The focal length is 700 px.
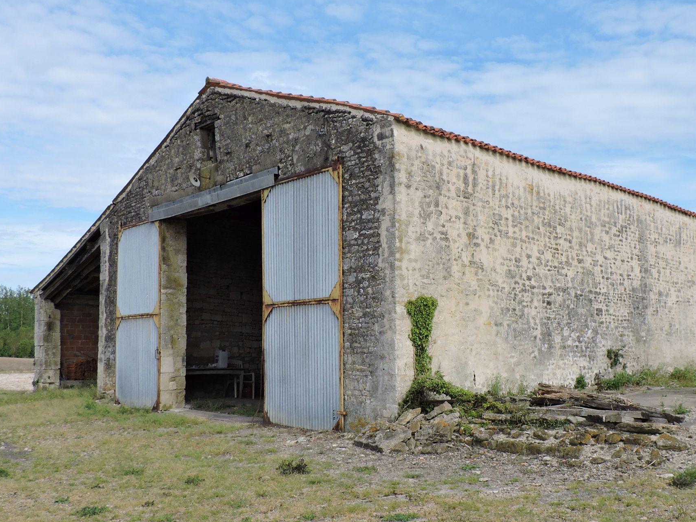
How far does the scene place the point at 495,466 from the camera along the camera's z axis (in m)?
8.30

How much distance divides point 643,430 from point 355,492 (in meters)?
4.04

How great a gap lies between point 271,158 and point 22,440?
6.48 meters

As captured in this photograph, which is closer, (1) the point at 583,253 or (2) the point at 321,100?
(2) the point at 321,100

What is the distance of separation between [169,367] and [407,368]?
7.19 meters

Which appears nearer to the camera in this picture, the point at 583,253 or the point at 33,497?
the point at 33,497

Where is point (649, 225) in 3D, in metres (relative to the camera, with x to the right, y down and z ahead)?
(7.80, -0.93, 17.66)

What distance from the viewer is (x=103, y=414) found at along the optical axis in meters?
15.5

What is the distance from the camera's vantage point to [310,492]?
7.37 metres

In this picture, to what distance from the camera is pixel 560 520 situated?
5.71m

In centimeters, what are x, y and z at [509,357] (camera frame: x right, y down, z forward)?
(299, 177, 1276)

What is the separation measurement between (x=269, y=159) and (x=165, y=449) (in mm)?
5621

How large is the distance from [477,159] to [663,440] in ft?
19.7

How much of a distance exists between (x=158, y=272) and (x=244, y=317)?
4.63 metres

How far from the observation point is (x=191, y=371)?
17.8 metres

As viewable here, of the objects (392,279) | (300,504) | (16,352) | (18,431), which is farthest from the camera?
(16,352)

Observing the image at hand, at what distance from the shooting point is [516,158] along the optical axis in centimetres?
1348

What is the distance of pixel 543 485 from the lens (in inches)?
282

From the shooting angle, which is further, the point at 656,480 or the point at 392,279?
the point at 392,279

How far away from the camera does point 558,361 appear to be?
551 inches

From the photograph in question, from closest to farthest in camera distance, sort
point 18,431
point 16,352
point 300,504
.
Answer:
point 300,504 → point 18,431 → point 16,352

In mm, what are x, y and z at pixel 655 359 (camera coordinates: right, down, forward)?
(7792, 2491, 17254)

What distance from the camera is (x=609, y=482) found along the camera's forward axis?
7.05 m
